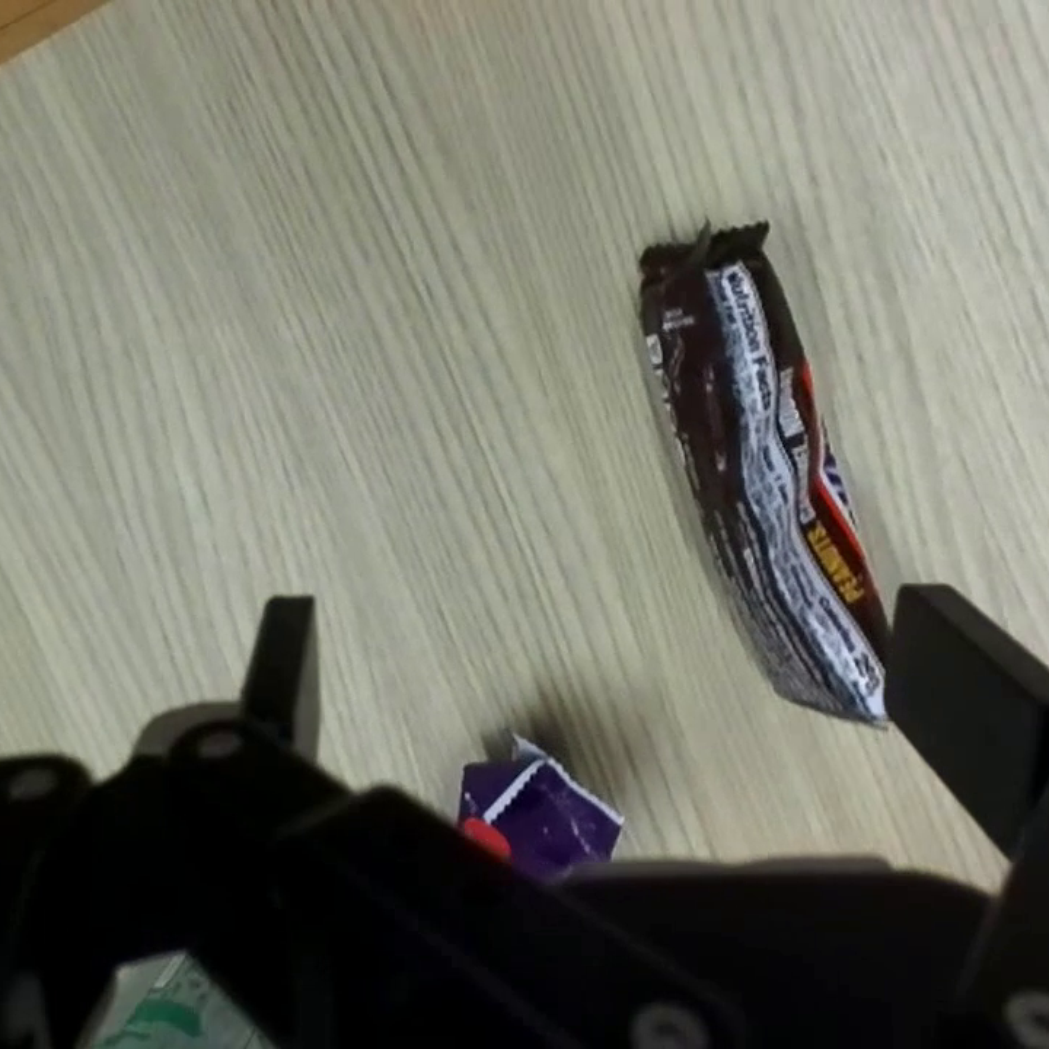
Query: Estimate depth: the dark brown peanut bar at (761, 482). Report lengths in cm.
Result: 24.8 cm.
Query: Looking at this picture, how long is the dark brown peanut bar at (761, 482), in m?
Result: 0.118 m.
